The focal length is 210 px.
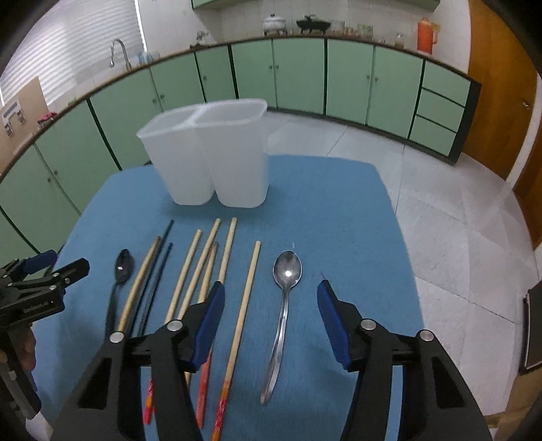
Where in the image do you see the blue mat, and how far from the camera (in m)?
(322, 203), 0.262 m

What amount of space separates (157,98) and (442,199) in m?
2.010

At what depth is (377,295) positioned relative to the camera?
180mm

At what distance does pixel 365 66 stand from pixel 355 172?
1.410 metres

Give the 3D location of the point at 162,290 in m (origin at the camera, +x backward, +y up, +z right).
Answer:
(-0.201, -0.065, -0.120)

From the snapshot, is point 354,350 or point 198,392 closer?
point 354,350

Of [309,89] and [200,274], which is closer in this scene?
[200,274]

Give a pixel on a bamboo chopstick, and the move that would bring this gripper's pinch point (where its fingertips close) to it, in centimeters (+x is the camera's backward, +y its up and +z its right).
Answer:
(136, 285), offset (-7.1, -2.7, -15.8)

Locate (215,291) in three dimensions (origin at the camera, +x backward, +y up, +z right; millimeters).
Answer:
(-102, -31, -29)

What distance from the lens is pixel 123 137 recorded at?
1.044 meters

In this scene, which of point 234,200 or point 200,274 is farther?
point 234,200

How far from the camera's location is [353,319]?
0.262 ft

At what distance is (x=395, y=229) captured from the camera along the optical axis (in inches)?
8.93

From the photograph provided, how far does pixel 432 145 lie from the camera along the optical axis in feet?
3.767

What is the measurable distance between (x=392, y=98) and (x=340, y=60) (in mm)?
476

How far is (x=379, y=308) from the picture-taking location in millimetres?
171

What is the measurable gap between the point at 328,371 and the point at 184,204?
0.270 m

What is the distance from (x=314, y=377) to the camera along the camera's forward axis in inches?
5.53

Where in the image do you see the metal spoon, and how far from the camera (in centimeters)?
[284,305], 18.2 centimeters

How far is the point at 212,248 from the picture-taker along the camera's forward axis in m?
0.227
